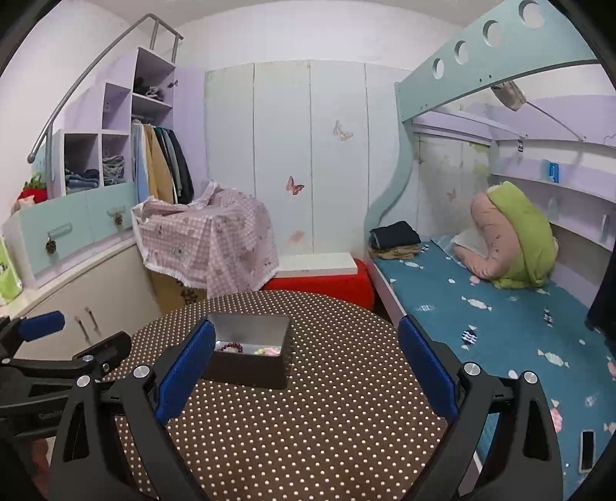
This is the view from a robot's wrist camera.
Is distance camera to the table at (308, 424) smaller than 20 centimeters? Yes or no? no
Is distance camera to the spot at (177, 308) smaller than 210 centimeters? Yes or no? yes
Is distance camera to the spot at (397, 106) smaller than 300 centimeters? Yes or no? yes
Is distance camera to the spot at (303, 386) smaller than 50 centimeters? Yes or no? yes
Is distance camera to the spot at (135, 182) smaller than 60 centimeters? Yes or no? no
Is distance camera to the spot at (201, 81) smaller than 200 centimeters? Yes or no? yes
